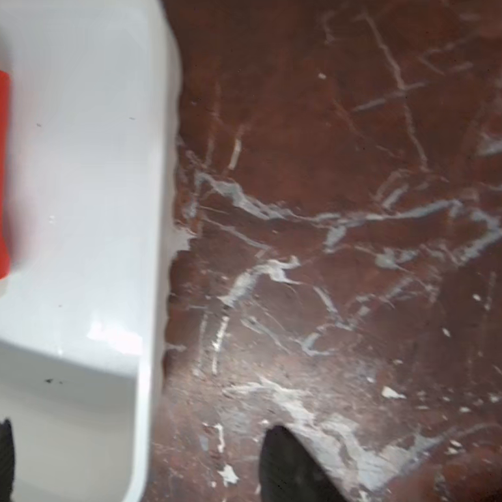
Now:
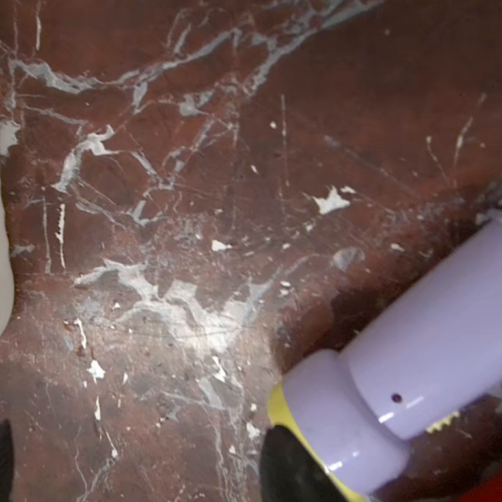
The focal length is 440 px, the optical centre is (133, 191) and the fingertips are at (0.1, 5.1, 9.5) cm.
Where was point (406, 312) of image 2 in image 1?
out of view
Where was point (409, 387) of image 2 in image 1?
out of view
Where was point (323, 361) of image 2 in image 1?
out of view
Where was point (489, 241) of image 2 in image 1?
out of view
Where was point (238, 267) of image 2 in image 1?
[407, 417]
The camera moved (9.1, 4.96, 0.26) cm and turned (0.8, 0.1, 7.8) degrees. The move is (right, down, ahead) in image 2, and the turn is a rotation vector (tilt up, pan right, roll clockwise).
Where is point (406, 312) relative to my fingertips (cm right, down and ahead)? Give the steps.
Same point in image 1: out of view, so can't triangulate
Depth by eye ≈ 15.8 cm
Right of the camera ≈ 9.8 cm
Down from the camera ≈ 4.0 cm
From the fingertips = (right, down, depth) - fingertips = (9.8, 4.0, 15.8) - (0.1, 5.1, 9.5) = (9.7, -1.1, 6.3) cm
Would closing now pinch that exact spot? no
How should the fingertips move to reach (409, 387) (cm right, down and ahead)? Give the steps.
Same point in image 1: out of view, so can't triangulate
Depth by eye ≈ 15.1 cm
Right of the camera ≈ 9.5 cm
Down from the camera ≈ 6.3 cm
From the fingertips = (right, down, depth) - fingertips = (9.5, 6.3, 15.1) - (0.1, 5.1, 9.5) = (9.4, 1.2, 5.6) cm
Would closing now pinch that exact spot? no
